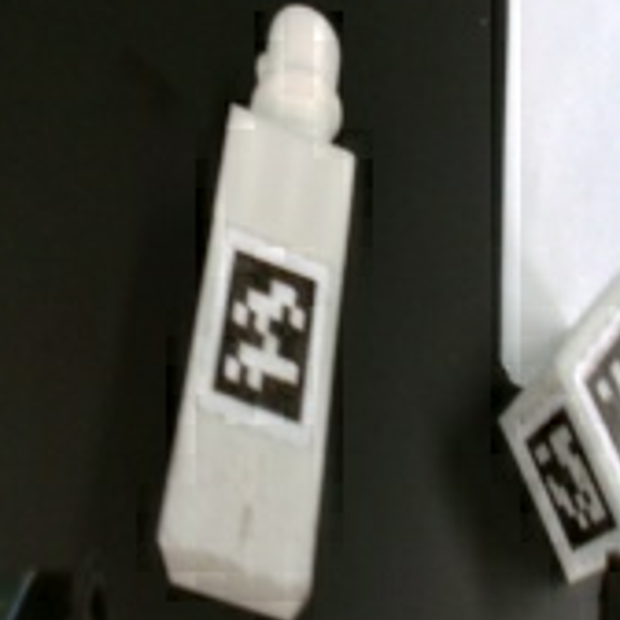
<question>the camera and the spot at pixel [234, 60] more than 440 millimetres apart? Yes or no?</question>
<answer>No.</answer>
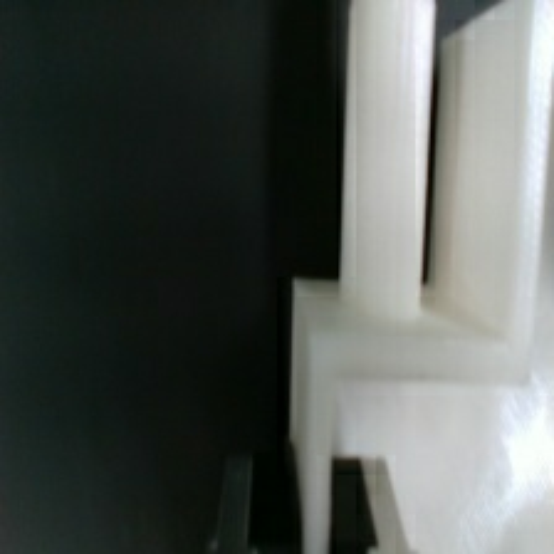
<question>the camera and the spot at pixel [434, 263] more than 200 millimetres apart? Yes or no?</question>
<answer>No.</answer>
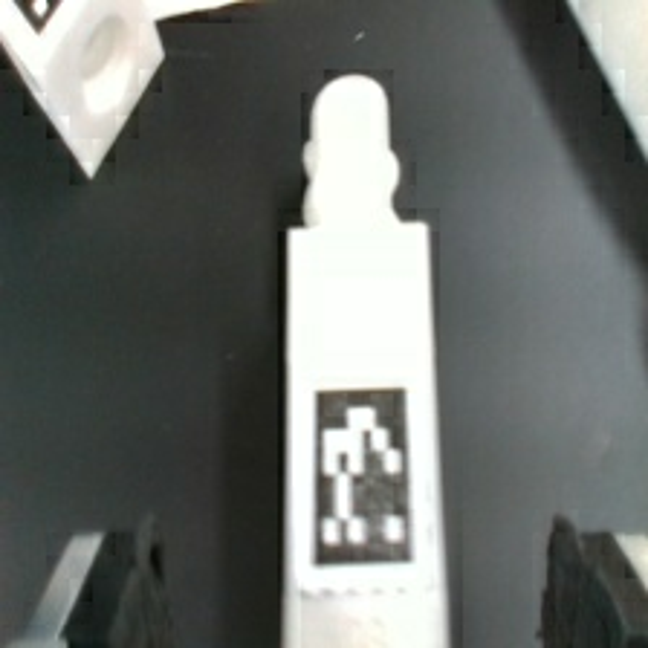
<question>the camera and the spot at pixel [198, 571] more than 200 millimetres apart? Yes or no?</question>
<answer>No.</answer>
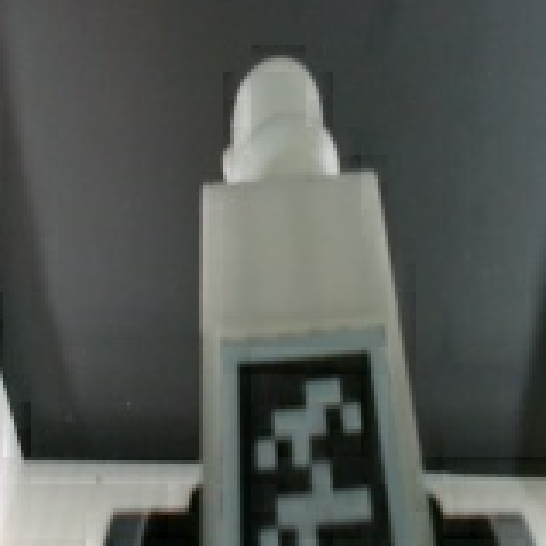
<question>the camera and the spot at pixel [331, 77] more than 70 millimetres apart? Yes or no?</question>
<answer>Yes.</answer>
